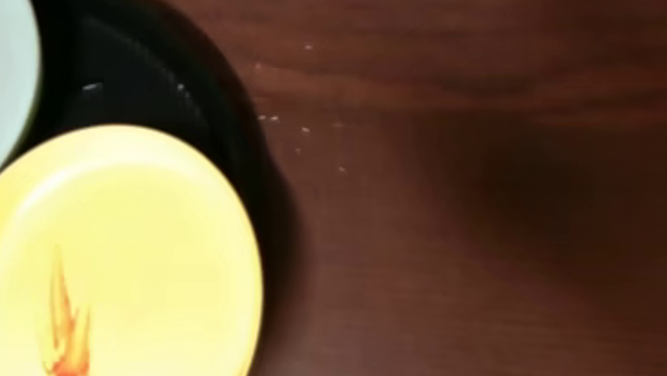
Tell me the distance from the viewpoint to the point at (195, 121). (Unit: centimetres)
33.2 cm

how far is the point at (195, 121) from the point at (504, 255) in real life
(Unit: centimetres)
18.1 cm

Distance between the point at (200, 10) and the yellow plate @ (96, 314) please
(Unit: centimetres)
18.6 cm

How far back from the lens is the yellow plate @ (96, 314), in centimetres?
29.9 cm

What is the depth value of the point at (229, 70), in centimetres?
34.6 cm

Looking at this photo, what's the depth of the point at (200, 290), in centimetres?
29.1 cm

